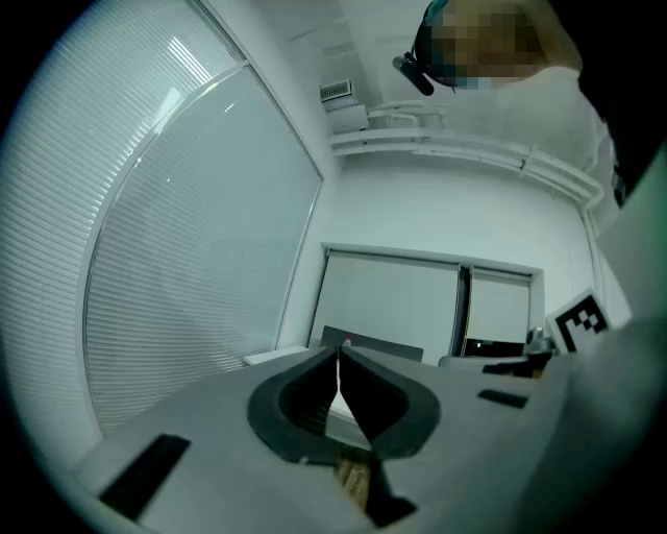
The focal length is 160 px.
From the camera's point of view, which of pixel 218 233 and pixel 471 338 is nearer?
pixel 218 233

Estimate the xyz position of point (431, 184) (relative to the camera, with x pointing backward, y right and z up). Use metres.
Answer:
(-1.337, 0.985, 0.841)

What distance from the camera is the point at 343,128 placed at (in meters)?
1.425

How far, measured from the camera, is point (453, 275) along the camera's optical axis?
3.790 feet

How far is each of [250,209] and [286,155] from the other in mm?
519

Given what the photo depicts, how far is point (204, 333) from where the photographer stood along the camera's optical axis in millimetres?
620

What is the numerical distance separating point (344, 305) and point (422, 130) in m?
1.776

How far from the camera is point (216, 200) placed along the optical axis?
0.613m

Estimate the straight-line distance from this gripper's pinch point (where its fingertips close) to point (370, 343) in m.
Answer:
1.129

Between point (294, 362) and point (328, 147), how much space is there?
191.7 centimetres

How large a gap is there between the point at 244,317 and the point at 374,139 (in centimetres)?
202.8

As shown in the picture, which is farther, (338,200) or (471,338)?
(338,200)

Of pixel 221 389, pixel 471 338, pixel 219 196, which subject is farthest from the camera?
pixel 471 338

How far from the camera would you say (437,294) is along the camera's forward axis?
1167 millimetres

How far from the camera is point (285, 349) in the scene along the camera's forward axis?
44.80 inches

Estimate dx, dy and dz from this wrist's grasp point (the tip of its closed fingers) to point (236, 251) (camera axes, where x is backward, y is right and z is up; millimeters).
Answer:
(-659, -547, 134)

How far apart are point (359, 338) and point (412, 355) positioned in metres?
0.404

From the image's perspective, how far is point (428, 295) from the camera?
3.907 ft

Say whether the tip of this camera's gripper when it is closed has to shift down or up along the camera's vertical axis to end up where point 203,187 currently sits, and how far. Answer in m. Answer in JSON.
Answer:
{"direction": "up", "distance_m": 0.413}

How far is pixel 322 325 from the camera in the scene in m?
1.444

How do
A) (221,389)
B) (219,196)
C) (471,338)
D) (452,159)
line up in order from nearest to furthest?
(221,389), (219,196), (471,338), (452,159)

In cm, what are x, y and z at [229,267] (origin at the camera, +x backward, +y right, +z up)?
(-74.2, -56.0, -0.5)

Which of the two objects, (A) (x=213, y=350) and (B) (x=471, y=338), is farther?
(B) (x=471, y=338)

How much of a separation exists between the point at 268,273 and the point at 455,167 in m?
2.141

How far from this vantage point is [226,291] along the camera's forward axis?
0.735m

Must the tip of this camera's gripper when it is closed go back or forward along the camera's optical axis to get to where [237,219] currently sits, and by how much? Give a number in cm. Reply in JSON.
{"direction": "forward", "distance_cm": 63.2}

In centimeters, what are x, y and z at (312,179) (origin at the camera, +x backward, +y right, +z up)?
(-131.2, -20.9, 79.1)
